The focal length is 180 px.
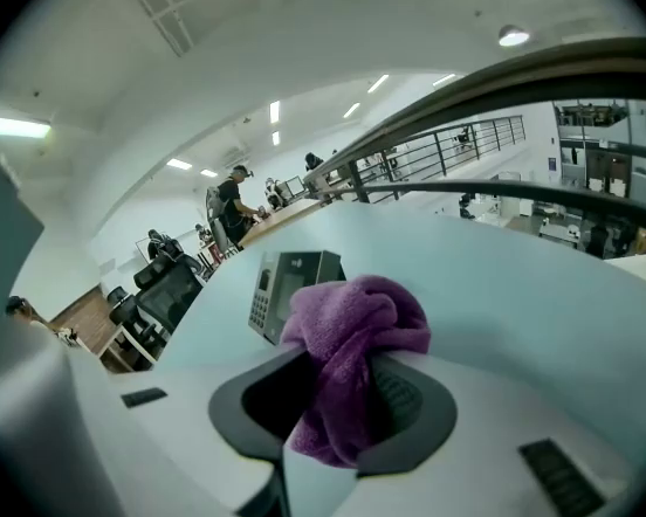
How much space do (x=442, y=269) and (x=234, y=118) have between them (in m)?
2.776

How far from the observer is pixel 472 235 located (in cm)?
25.7

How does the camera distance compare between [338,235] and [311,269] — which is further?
[338,235]

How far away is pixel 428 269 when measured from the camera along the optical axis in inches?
9.85

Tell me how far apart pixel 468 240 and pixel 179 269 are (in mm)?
1776

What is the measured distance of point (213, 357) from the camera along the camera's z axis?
296 millimetres

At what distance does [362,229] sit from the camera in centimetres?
49.4

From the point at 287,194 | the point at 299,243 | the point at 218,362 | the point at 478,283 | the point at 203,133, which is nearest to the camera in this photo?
the point at 478,283

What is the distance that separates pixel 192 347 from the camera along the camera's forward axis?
0.350 meters

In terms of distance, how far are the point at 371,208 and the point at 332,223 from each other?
0.521ft

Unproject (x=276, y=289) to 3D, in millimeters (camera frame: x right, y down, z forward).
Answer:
(-63, 43, 237)

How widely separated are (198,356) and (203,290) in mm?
456

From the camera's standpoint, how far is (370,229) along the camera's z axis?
46.9 centimetres

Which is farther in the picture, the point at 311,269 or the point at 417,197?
the point at 417,197

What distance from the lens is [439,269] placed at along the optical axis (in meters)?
0.239

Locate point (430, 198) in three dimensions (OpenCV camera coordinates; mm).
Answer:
(1891, -1065, 2707)

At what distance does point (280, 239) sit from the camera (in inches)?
32.75

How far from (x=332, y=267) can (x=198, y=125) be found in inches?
107.45

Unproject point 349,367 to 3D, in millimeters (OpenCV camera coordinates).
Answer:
(13, 56, 82)

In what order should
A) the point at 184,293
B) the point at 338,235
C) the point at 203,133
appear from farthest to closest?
1. the point at 203,133
2. the point at 184,293
3. the point at 338,235

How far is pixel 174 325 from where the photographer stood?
1.045m

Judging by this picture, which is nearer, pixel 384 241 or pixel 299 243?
pixel 384 241

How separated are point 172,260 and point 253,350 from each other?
1.511 m
